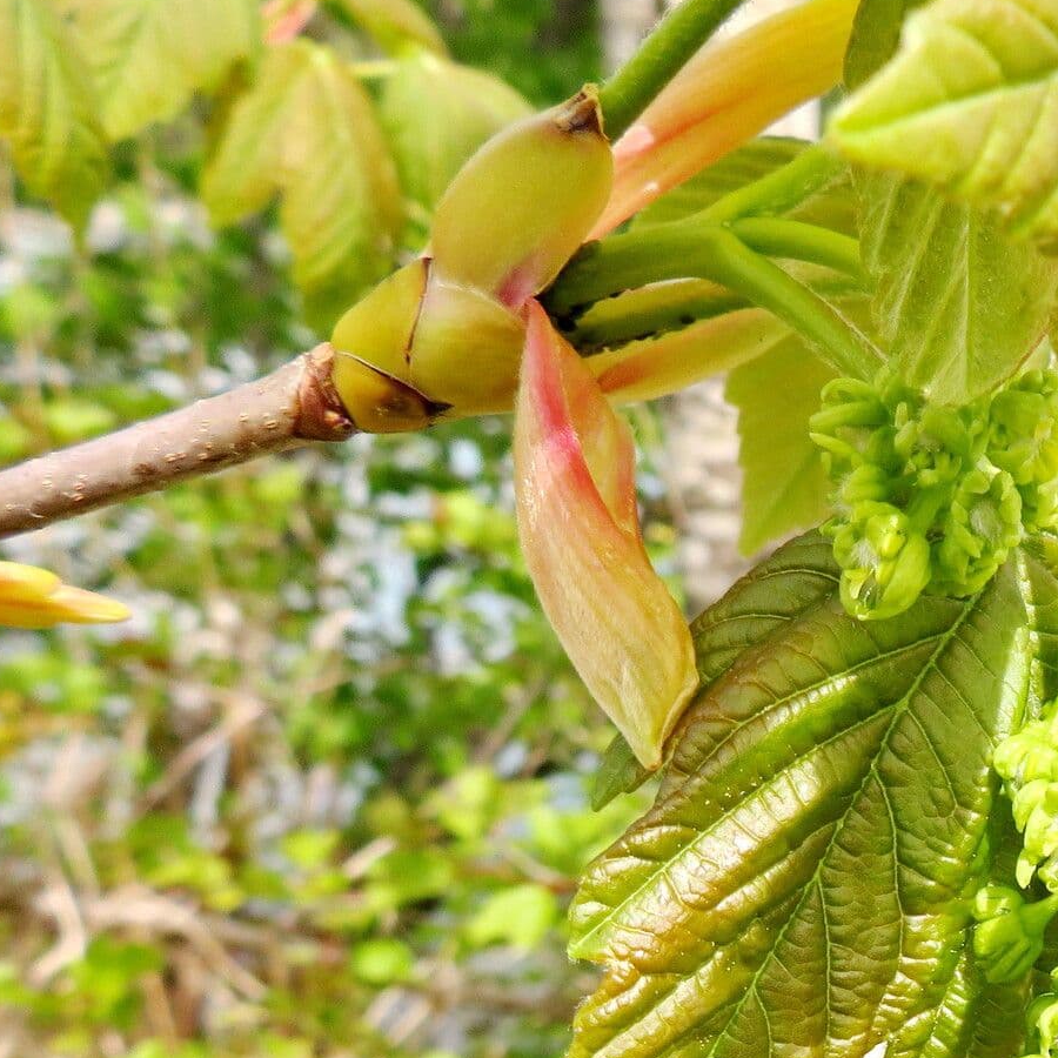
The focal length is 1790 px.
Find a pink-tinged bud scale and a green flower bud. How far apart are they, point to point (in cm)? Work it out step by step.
Pink-tinged bud scale: pixel (597, 547), depth: about 12.5 cm
Green flower bud: pixel (879, 561), depth: about 11.5 cm
Difference in the image plane: about 1.8 cm
Depth difference = 12.5 - 11.5 = 1.0 cm
Distance = sqrt(difference in the image plane^2 + depth difference^2) = sqrt(1.8^2 + 1.0^2) = 2.1 cm
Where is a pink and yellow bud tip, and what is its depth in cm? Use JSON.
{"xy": [5, 596], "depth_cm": 13.4}
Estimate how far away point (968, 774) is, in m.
0.129
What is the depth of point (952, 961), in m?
0.130
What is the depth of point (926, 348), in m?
0.113
